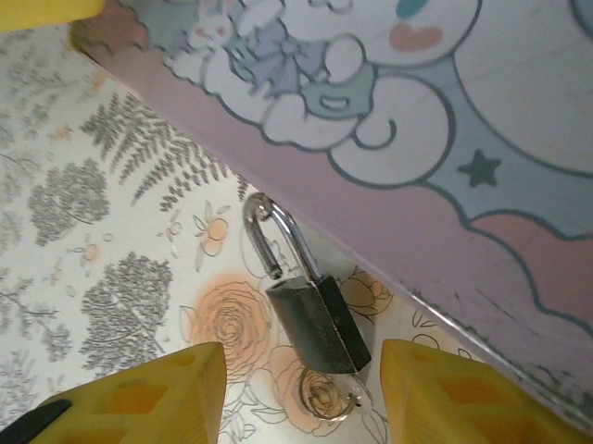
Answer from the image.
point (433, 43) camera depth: 2.5 inches
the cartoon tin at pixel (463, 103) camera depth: 2.3 inches
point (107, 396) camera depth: 2.6 inches
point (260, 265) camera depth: 5.9 inches
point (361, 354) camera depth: 4.4 inches
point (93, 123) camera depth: 8.9 inches
